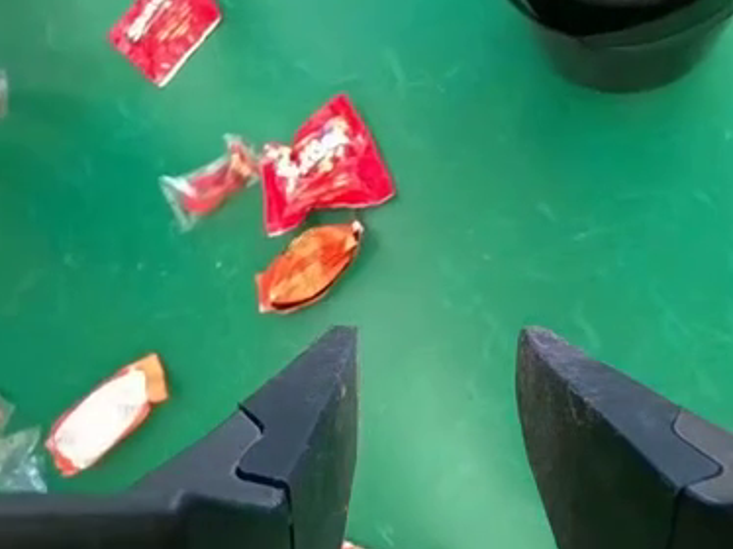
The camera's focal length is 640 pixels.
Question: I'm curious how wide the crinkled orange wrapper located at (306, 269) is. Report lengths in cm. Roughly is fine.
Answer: 3 cm.

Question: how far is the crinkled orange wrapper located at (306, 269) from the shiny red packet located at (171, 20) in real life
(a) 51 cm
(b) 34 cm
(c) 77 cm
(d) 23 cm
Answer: (d)

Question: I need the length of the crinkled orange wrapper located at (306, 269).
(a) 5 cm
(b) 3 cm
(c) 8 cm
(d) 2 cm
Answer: (c)

